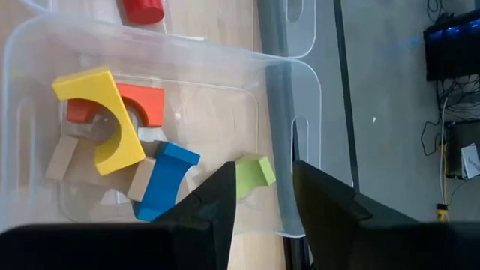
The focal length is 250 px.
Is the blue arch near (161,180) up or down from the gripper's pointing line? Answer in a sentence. In the end effector's frame, pointing straight at the blue arch near (161,180) requires the gripper to move down.
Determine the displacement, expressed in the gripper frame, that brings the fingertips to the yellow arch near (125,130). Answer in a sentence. It needs 82 millimeters to the left, 5 millimeters up and 48 millimeters forward.
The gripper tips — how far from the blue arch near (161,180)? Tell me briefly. Around 111 millimeters, I'd say.
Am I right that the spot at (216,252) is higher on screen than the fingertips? Nope.
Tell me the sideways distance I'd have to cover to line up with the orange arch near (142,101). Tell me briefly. Around 82 millimeters to the left.
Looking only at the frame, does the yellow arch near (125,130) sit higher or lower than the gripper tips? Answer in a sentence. The yellow arch near (125,130) is higher in the frame.
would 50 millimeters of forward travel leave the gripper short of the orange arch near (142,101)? Yep
